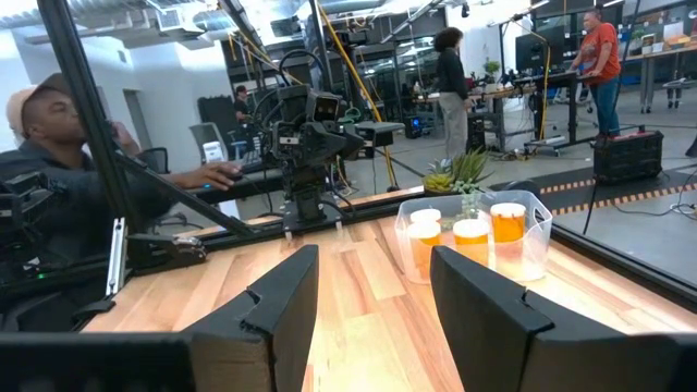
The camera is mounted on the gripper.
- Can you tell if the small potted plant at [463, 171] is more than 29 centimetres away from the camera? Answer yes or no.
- Yes
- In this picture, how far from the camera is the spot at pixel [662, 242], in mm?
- Around 2035 millimetres
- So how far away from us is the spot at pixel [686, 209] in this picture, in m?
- Around 2.367 metres
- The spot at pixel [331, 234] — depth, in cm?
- Around 72.8 centimetres
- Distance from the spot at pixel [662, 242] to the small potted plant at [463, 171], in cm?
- Around 212.1 centimetres
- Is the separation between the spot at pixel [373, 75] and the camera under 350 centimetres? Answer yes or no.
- No
